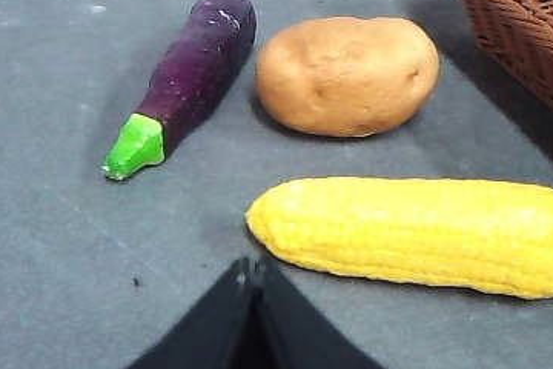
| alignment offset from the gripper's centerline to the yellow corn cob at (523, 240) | Right: 3.9 in, down: 2.1 in |
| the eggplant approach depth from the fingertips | 9.3 in |
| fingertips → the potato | 8.4 in |
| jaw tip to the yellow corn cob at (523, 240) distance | 6.2 in |
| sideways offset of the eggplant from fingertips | Left: 1.1 in |
